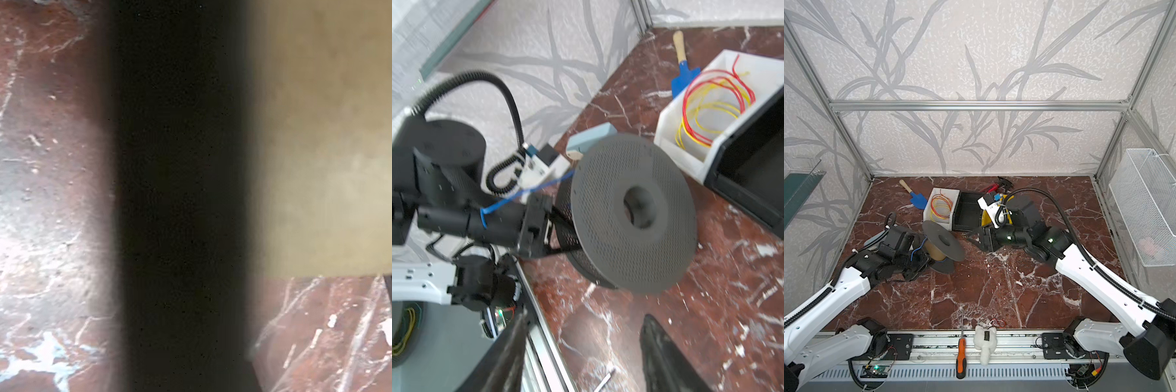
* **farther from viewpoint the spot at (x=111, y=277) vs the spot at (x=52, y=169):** the spot at (x=111, y=277)
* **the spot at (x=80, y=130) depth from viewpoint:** 19.3 centimeters
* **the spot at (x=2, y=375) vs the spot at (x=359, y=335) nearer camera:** the spot at (x=2, y=375)
